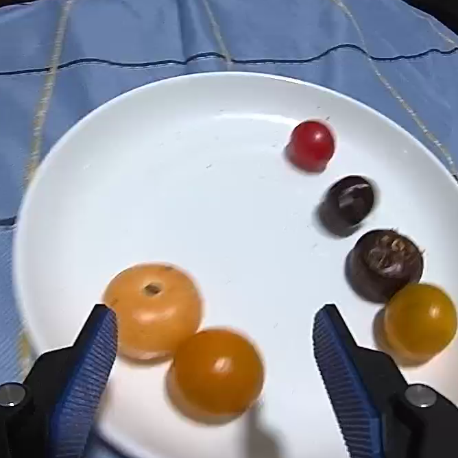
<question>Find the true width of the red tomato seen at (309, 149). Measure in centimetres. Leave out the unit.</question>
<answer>2.9</answer>
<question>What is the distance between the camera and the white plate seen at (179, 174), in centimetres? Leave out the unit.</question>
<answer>25.6</answer>
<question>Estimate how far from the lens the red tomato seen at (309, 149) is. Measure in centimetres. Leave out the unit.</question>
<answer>25.8</answer>
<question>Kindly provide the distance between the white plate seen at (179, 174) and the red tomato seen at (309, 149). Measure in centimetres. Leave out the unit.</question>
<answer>8.2</answer>
